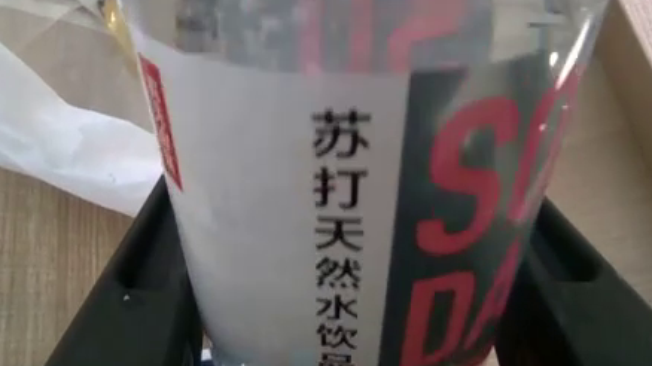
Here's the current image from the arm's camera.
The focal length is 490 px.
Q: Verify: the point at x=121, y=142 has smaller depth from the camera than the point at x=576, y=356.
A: nope
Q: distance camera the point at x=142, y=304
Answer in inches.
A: 3 inches
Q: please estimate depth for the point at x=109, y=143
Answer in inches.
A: 6 inches
